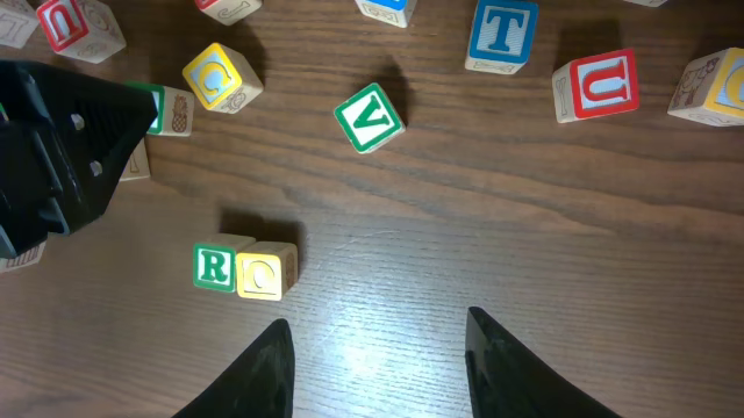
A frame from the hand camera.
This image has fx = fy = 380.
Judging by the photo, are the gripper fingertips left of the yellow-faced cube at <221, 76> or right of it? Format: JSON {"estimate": "right"}
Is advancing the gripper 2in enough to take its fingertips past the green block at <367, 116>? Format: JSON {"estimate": false}
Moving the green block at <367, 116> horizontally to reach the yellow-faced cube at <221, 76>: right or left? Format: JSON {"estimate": "left"}
